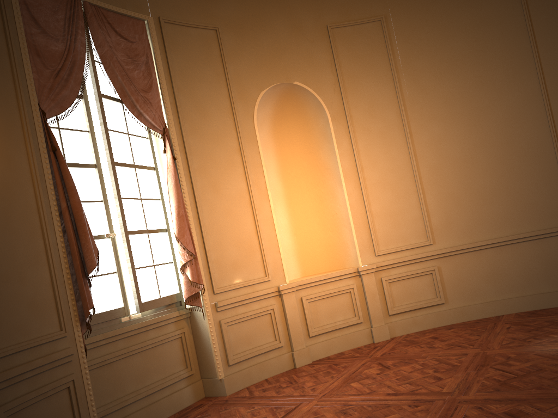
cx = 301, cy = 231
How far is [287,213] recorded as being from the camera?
19.3 ft

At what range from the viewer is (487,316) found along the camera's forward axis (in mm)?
5649

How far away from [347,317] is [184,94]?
3.00 metres

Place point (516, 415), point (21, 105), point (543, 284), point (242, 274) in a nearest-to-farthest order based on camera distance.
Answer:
point (516, 415), point (21, 105), point (242, 274), point (543, 284)

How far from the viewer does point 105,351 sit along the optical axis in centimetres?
394

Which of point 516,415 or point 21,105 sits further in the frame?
point 21,105

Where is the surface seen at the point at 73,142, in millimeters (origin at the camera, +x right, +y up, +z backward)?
(-1915, 750, -4069)

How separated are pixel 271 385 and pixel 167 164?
7.70ft

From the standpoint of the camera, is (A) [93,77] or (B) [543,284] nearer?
(A) [93,77]

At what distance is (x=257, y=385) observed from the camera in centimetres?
477

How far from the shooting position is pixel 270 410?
3.91 m

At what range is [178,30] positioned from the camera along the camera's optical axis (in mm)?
4957

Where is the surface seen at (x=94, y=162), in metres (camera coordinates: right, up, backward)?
(-1.80, 0.60, -4.21)

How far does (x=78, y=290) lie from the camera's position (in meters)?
3.65

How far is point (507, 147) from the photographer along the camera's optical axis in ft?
18.4

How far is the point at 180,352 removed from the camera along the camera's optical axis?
461 cm

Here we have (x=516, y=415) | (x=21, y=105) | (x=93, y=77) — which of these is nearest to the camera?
(x=516, y=415)

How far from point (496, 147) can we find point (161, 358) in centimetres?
432

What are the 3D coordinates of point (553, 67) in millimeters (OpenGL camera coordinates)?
(2796, 1816, -5360)

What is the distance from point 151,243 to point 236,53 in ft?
7.68

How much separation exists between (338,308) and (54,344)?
3072 millimetres

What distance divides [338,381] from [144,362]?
5.67 feet

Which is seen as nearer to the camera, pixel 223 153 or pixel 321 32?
pixel 223 153
